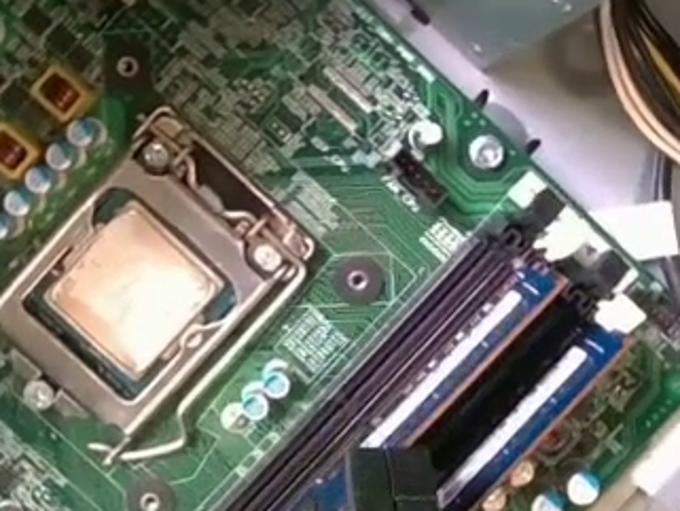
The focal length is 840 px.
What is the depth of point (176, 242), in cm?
19.7
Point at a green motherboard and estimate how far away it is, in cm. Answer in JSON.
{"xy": [60, 43], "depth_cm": 19.8}
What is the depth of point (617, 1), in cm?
18.6
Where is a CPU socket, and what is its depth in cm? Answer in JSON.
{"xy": [179, 257], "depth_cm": 19.6}
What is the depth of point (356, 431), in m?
0.198
